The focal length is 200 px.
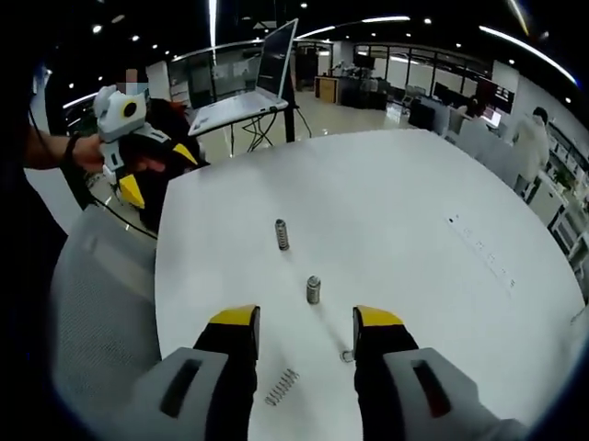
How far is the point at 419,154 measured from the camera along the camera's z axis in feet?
1.860

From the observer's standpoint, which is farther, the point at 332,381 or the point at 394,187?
the point at 394,187

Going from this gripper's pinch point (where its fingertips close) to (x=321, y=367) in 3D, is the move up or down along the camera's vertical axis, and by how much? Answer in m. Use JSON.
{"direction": "down", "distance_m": 0.105}

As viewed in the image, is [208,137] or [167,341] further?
[208,137]

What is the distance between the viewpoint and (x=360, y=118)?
3.327m

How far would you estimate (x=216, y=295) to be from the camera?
24.9 cm

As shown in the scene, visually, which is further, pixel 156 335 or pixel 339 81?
pixel 339 81

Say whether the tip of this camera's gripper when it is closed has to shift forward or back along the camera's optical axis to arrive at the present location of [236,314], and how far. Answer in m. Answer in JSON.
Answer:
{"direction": "back", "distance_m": 0.032}

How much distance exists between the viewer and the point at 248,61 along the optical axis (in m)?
3.832

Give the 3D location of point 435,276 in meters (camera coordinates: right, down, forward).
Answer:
(0.217, 0.084, 0.255)

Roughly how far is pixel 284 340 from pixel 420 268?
23.1 cm

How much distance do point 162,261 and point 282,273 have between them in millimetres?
229

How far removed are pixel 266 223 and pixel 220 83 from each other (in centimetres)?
591.6

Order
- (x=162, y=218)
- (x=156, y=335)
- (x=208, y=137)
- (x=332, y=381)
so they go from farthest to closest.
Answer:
(x=208, y=137), (x=162, y=218), (x=156, y=335), (x=332, y=381)

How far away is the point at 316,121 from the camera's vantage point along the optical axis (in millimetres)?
3098

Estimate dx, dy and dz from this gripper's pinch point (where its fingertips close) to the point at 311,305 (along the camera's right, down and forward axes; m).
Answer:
(0.008, 0.044, 0.115)

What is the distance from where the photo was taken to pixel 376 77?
384.8 cm

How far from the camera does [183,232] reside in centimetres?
33.5

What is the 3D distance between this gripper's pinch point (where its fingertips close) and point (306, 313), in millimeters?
120

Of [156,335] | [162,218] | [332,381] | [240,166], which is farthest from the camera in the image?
[240,166]

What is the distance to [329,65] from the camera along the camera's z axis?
4.078 m

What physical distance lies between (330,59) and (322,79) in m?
1.050

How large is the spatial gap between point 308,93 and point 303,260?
6.091m

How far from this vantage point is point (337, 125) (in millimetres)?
2939

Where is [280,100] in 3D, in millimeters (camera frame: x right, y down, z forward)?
(-55, -314, 419)

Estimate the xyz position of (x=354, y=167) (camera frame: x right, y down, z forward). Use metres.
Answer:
(0.137, -0.149, 0.481)

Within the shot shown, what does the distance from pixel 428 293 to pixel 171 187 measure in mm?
636
